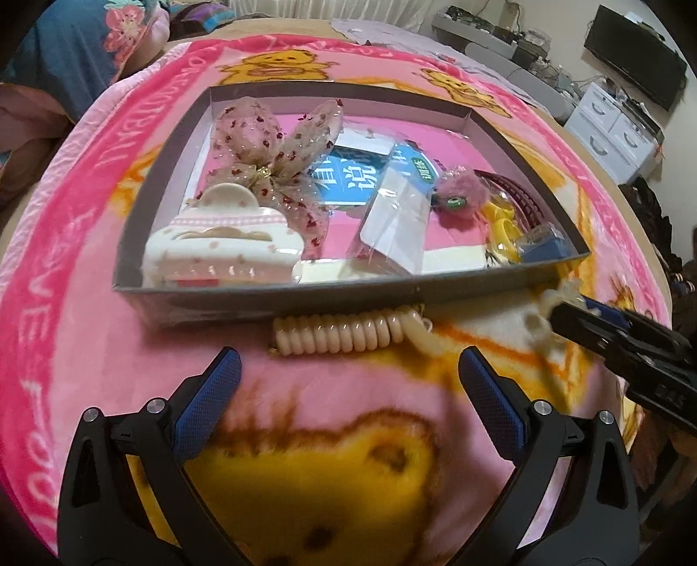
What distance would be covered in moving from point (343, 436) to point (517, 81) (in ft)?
7.238

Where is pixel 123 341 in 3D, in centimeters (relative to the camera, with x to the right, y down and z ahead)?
(-11.7, 3.4, 10.1)

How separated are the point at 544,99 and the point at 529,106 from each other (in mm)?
995

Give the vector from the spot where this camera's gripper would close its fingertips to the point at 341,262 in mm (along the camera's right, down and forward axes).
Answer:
(-3, -43, 16)

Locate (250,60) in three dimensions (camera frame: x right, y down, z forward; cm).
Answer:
(-17.6, -39.3, 34.3)

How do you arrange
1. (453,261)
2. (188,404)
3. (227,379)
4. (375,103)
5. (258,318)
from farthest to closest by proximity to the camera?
(375,103) → (453,261) → (258,318) → (227,379) → (188,404)

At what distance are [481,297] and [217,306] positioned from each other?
0.479ft

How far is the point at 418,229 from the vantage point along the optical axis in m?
0.157

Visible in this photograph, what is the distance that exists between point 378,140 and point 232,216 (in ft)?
0.461

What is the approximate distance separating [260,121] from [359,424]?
0.177 m

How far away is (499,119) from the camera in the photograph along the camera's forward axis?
375 millimetres

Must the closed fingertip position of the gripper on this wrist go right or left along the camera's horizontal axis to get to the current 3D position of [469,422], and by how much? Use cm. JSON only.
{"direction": "right", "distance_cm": 5.9}

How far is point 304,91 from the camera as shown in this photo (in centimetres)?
22.0

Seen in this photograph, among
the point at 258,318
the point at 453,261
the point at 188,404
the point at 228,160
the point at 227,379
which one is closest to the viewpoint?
the point at 188,404

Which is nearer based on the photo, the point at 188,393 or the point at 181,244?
the point at 188,393

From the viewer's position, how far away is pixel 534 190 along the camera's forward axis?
7.97 inches

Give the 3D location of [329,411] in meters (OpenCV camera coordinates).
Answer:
(-0.008, 0.058, 0.105)

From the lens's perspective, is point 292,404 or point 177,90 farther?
point 177,90

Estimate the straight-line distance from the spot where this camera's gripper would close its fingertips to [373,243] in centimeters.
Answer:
5.4

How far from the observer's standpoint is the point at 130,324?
0.350 ft

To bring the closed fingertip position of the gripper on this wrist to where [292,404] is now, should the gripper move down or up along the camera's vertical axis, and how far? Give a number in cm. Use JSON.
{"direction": "down", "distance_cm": 2.0}

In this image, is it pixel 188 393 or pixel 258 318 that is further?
pixel 258 318

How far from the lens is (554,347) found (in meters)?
0.140

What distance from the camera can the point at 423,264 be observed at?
15.5cm

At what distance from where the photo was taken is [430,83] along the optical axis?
0.397 m

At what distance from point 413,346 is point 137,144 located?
31.0cm

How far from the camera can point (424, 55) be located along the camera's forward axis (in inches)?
19.58
